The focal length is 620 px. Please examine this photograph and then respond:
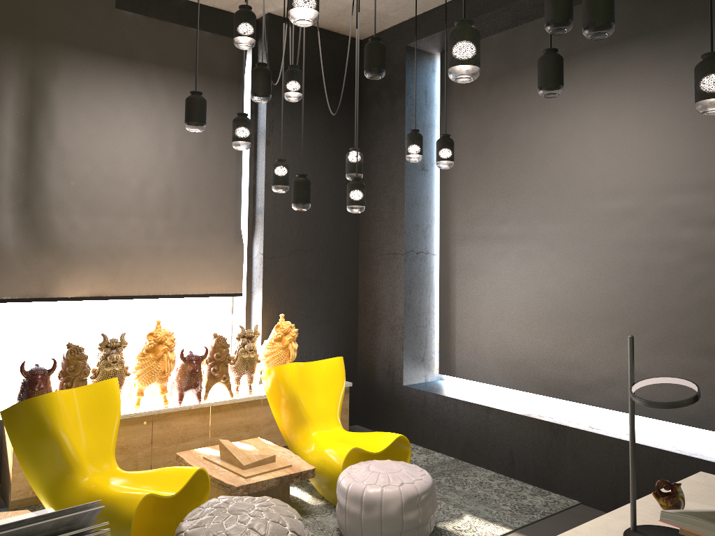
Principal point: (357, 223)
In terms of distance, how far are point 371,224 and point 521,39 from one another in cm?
220

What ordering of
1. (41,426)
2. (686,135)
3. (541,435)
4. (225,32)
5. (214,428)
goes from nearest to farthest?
1. (41,426)
2. (686,135)
3. (541,435)
4. (214,428)
5. (225,32)

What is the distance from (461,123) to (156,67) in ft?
9.15

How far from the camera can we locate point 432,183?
6.02 m

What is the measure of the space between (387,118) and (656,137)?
251cm

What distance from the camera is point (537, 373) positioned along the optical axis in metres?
5.05

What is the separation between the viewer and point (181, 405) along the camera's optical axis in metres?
4.68

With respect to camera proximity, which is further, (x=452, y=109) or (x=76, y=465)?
(x=452, y=109)

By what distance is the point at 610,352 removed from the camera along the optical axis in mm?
4563

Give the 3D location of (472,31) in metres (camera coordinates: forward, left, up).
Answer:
(2.32, -0.43, 0.72)

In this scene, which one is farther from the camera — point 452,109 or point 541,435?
point 452,109

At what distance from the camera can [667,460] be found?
379 cm

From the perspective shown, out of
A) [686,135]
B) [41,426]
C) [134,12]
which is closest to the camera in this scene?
[41,426]

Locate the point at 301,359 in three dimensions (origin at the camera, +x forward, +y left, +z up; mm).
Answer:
(5822, 523, -1281)

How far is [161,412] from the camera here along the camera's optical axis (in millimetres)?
4547

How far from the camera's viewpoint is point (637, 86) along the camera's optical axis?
14.8 feet

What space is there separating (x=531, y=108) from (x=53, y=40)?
12.7ft

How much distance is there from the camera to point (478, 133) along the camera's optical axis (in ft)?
18.6

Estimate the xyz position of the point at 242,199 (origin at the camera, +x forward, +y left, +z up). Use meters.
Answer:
(5.87, 1.09, 0.22)

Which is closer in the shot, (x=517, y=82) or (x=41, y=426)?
(x=41, y=426)

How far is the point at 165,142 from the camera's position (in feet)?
17.5

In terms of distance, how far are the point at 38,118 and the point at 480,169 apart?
3.68 metres

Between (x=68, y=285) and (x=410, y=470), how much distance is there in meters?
2.94
